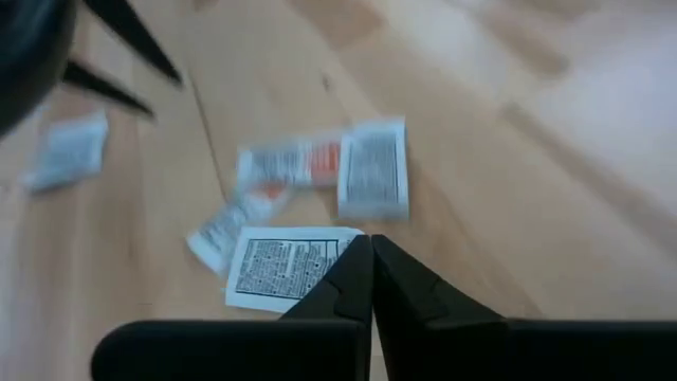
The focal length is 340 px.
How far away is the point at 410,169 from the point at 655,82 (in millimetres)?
108

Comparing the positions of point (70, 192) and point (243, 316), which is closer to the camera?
point (243, 316)

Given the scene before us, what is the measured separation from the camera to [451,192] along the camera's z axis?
0.465ft

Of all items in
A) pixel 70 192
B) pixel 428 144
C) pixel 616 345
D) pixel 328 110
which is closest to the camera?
pixel 616 345

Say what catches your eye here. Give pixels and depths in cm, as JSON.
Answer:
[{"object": "packet", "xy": [291, 264], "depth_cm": 14.1}]

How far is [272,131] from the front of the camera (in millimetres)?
191

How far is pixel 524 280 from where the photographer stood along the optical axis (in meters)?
0.117

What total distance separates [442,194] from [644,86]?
0.098 metres

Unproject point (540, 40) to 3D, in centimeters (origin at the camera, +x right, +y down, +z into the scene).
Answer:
(10.2, -7.8, 17.3)

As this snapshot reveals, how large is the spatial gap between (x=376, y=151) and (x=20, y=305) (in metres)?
0.196

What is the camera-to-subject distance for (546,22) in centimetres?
17.8

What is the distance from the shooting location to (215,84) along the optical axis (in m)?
0.232

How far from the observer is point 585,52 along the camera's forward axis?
6.35 inches

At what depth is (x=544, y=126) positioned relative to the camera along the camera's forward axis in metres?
0.146

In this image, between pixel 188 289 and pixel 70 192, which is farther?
pixel 70 192

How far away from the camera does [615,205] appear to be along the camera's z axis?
0.122 metres

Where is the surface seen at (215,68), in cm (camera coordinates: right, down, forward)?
(-8.9, -8.9, 24.2)

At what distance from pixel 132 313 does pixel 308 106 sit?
134 millimetres
